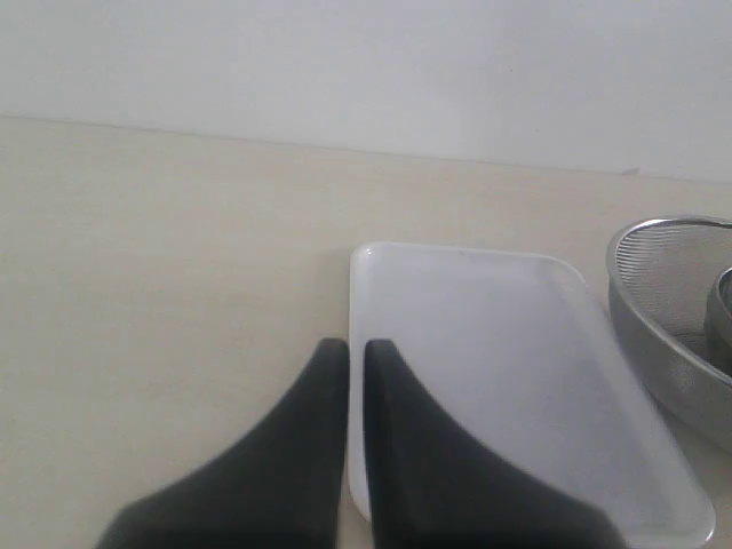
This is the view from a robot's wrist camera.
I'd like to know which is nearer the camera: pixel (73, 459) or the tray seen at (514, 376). Pixel (73, 459)
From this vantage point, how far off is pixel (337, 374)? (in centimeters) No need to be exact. 10 centimeters
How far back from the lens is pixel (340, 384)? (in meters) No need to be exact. 0.09 meters
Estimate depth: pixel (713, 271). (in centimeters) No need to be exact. 42 centimeters
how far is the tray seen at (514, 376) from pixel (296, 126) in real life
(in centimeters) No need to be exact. 38 centimeters
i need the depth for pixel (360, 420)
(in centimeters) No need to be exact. 10 centimeters
